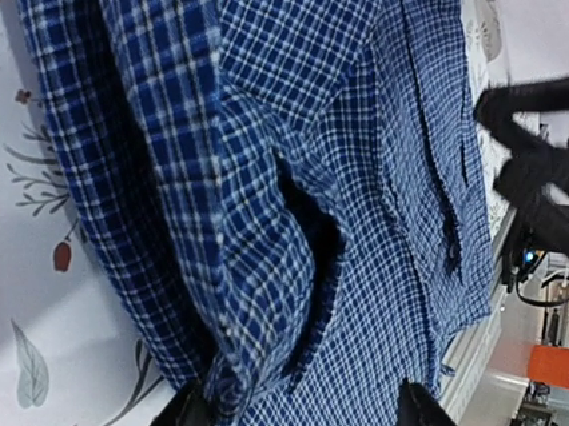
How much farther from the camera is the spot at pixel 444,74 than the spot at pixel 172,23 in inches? Depth difference is 7.6 inches.
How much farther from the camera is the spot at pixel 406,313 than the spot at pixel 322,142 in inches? Depth difference is 2.6 inches.
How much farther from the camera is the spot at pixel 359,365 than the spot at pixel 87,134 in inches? Depth difference is 4.9 inches.
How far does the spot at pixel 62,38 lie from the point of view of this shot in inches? I'd say 3.3 inches.
